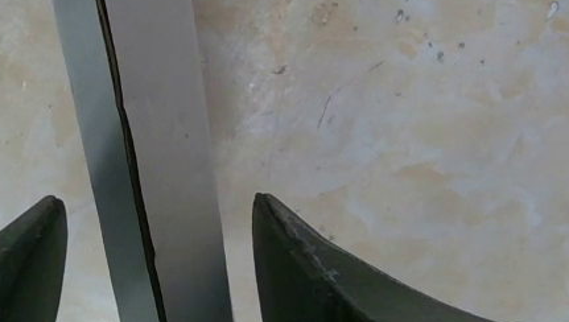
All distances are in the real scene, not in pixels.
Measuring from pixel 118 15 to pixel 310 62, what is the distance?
0.11 metres

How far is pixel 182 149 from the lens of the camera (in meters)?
0.10

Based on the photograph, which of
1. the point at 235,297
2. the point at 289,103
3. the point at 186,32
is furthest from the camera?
the point at 235,297

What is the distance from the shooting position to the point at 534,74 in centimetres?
21.3

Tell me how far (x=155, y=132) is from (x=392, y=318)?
0.154 ft

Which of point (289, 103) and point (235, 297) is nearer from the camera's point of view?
point (289, 103)

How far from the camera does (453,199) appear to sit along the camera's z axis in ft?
0.75

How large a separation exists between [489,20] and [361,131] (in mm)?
55

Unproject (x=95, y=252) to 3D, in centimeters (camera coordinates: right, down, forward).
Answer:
(-7.0, 3.4, 20.5)

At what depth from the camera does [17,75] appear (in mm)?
173

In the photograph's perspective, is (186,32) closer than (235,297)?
Yes

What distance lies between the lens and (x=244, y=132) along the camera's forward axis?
0.20 m

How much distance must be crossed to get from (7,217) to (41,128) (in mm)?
37

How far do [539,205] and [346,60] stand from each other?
0.10 metres

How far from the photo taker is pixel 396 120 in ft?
0.69

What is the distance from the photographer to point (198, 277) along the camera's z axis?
0.363 ft

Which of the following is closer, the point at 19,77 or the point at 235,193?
the point at 19,77

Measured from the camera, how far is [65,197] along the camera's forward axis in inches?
7.60

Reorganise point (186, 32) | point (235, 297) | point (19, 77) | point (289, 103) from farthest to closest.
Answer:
1. point (235, 297)
2. point (289, 103)
3. point (19, 77)
4. point (186, 32)

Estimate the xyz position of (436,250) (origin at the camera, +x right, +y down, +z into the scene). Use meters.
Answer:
(0.056, 0.034, 0.235)

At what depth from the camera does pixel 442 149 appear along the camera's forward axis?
218 mm

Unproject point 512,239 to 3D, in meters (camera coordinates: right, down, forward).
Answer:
(0.086, 0.030, 0.240)

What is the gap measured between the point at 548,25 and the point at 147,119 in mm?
163
